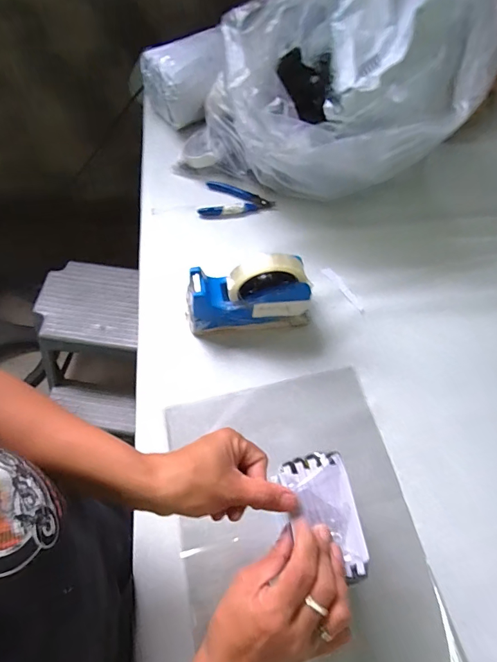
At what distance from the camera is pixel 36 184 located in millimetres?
1290

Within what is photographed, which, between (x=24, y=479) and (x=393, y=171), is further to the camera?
(x=393, y=171)

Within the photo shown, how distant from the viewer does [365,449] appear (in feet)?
1.575

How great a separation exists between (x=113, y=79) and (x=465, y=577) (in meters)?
1.172

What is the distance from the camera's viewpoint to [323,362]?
0.526 meters

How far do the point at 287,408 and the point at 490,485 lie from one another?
250 mm

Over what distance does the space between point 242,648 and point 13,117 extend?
134.5cm

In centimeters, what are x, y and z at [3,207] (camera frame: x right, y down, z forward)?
(-85.7, -43.4, 135.4)

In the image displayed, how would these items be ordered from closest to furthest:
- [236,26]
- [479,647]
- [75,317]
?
[479,647]
[236,26]
[75,317]

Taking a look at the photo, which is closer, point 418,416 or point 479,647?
point 479,647

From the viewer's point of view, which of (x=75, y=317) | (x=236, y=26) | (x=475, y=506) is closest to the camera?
(x=475, y=506)

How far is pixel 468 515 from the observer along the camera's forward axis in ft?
1.484

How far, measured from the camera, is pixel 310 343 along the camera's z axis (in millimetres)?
537

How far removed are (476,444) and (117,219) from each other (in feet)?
4.121

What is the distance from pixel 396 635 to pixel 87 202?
4.514 feet

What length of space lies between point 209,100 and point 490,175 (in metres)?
0.506

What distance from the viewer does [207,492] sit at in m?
0.301

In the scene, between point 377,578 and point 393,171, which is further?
point 393,171

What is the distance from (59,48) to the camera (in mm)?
925

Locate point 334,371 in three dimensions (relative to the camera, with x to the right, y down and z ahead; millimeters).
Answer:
(112, 53, 522)

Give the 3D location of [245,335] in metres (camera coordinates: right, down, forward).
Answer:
(-0.005, 0.006, 0.536)

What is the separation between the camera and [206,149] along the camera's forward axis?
2.091 ft

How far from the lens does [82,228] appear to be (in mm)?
1412
